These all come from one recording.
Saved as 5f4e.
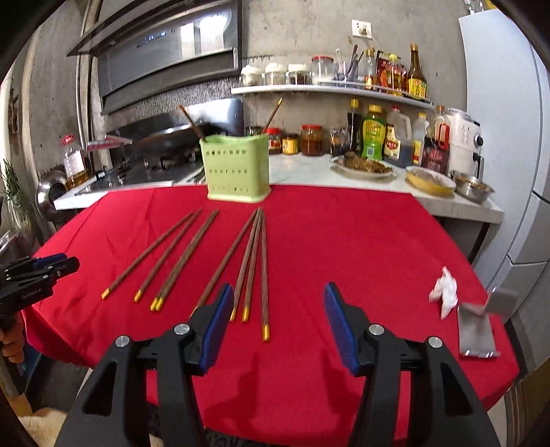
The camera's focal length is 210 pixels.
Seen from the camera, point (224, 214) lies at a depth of 39.9 centimetres.
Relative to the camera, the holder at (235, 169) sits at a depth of 41.0 centimetres.
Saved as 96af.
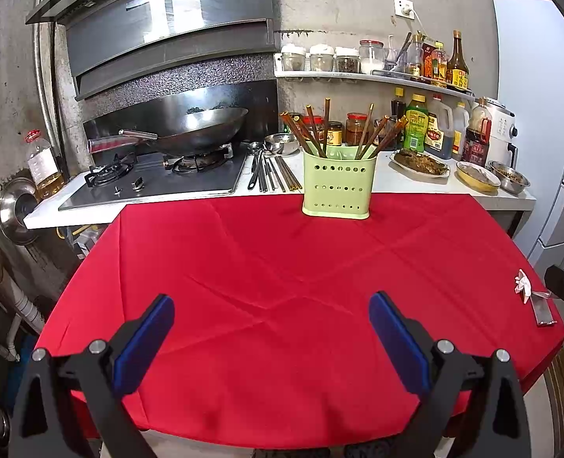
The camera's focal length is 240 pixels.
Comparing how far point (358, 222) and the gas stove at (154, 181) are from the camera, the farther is the gas stove at (154, 181).
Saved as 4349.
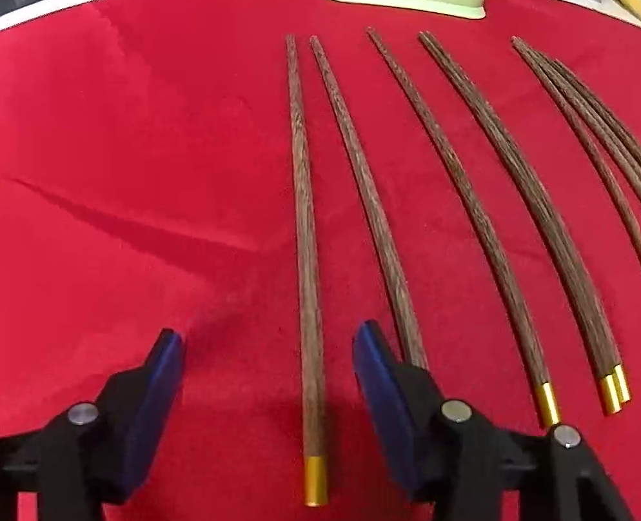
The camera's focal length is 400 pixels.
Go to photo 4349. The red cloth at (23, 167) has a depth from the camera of 16.4 centimetres.
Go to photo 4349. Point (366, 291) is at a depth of 14.1 centimetres.
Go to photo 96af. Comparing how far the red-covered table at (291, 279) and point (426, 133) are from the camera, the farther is point (426, 133).
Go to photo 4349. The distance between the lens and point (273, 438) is 11.4 centimetres.
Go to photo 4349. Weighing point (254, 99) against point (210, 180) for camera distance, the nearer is point (210, 180).
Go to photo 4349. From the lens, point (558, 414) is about 11.7 centimetres away.
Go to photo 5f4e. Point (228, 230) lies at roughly 35.1 centimetres from the camera.
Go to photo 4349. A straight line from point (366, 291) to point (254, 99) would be 11.9 centimetres long.
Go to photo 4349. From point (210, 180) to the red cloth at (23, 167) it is 11.0 centimetres.
